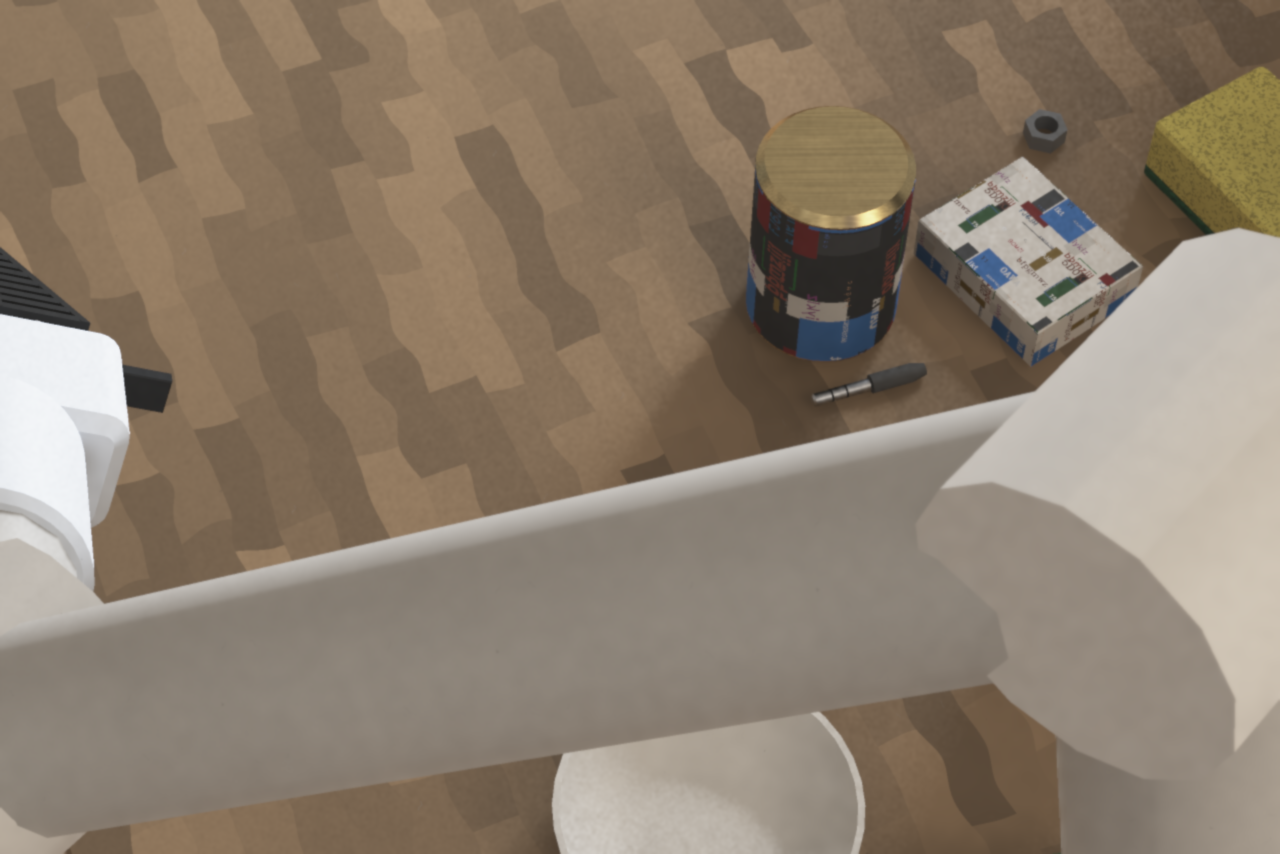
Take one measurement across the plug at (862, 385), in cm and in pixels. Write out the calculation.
Actual size ~ 5.8 cm
Opposite edges: (811, 400), (925, 368)
Size in pixels = sqrt((925 - 811)**2 + (400 - 368)**2) = 118 px
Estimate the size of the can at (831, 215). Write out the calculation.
Actual size ~ 12.5 cm
Opposite edges: (821, 361), (840, 106)
Size in pixels = sqrt((840 - 821)**2 + (361 - 106)**2) = 256 px
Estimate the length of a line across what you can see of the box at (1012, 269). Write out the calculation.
Actual size ~ 7.4 cm
Opposite edges: (973, 310), (1074, 205)
Size in pixels = sqrt((1074 - 973)**2 + (310 - 205)**2) = 146 px
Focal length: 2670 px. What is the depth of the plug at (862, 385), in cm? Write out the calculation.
Distance from the camera = focal length * actual size / size in pixels = 2670 * 5.8 / 118 = 131.2 cm
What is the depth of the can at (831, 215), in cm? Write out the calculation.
Distance from the camera = focal length * actual size / size in pixels = 2670 * 12.5 / 256 = 130.4 cm
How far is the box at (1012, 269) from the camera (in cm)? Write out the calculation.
Distance from the camera = focal length * actual size / size in pixels = 2670 * 7.4 / 146 = 135.3 cm
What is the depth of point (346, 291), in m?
1.320
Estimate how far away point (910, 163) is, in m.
1.228
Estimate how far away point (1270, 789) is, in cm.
54.8
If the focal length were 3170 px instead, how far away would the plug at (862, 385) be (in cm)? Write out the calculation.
Distance from the camera = focal length * actual size / size in pixels = 3170 * 5.8 / 118 = 155.8 cm
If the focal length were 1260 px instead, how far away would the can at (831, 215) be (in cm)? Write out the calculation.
Distance from the camera = focal length * actual size / size in pixels = 1260 * 12.5 / 256 = 61.5 cm
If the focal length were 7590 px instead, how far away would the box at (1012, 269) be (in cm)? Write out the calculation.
Distance from the camera = focal length * actual size / size in pixels = 7590 * 7.4 / 146 = 384.7 cm
